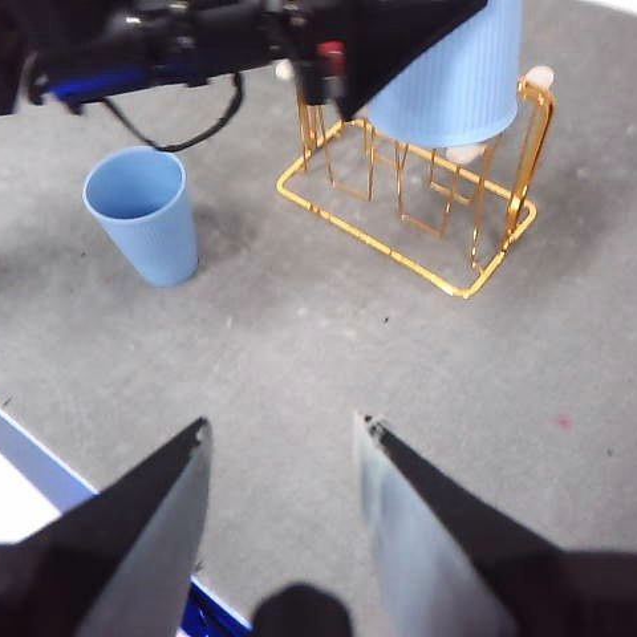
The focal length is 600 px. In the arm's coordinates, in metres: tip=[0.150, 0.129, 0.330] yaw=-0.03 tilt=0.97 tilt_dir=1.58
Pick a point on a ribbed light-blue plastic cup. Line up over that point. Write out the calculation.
Ribbed light-blue plastic cup: pixel (133, 193)
Spot straight below the gripper: (315, 626)
Gap right in the picture ≈ -0.156 m
Gap up in the picture ≈ 0.333 m
Picture right, in the arm's axes = (cos(yaw), sin(yaw)) = (cos(-0.03), sin(-0.03)) = (1.000, -0.030)
Picture up, in the arm's axes = (-sin(yaw), cos(yaw)) = (0.030, 1.000)
Move = gap right × picture right + gap up × picture up = -0.156 × (1.000, -0.030) + 0.333 × (0.030, 1.000) = (-0.146, 0.338) m
New position = tip + move = (0.150, 0.129) + (-0.146, 0.338) = (0.004, 0.467) m
Length of the move = √((-0.146)² + 0.338²) = 0.368 m
Lined up before the move (within 0.02 m)? 0.368 ≥ 0.02, so no
